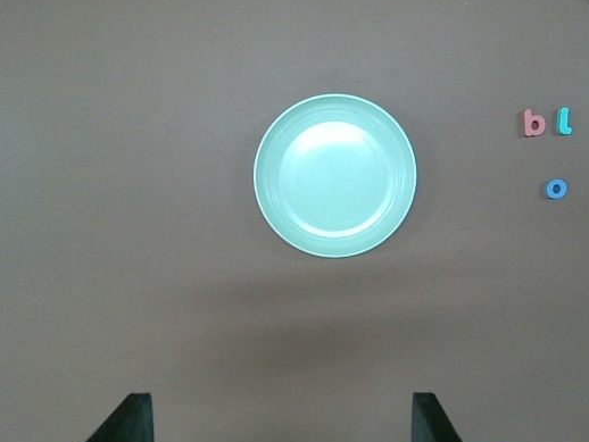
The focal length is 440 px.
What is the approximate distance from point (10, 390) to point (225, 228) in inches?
15.02

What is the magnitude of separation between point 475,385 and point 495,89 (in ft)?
1.280

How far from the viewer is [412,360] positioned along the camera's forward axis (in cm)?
58.1

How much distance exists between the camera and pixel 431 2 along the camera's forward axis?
53.4cm

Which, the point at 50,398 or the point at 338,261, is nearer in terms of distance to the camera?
the point at 338,261

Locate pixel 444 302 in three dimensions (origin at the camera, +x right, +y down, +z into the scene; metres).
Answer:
(0.198, 0.108, 0.571)

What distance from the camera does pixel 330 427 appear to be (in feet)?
1.960

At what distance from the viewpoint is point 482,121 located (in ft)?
1.786

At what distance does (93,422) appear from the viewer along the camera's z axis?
61.3 centimetres

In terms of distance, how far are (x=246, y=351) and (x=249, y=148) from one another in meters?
0.270

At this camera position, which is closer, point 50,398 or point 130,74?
point 130,74

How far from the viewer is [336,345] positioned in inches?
23.00

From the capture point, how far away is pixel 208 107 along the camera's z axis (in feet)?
1.839

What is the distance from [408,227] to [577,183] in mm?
221

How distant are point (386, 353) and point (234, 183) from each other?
30.2cm

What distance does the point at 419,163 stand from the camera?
1.819 feet

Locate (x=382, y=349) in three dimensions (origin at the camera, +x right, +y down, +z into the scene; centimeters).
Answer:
(11.8, 17.3, 58.1)

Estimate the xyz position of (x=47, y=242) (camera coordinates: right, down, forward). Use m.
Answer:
(-0.326, 0.029, 0.591)

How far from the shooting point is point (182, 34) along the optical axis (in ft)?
1.815

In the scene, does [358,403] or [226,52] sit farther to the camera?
[358,403]

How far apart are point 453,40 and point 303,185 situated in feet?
0.838
